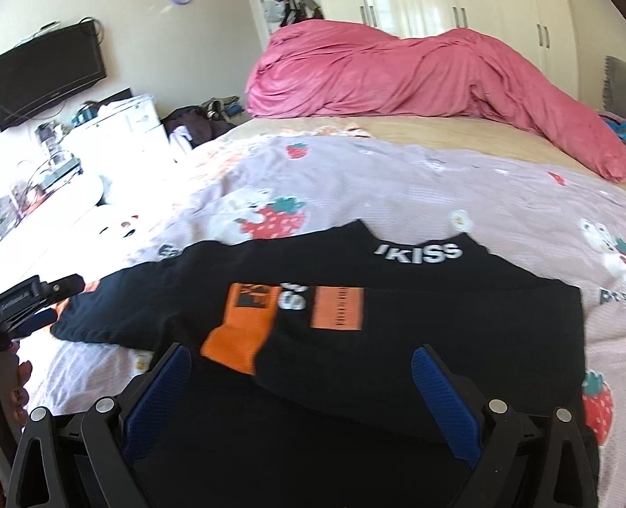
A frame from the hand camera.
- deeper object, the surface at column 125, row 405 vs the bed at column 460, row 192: the bed at column 460, row 192
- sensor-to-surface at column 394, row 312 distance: 23cm
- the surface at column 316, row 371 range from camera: 19cm
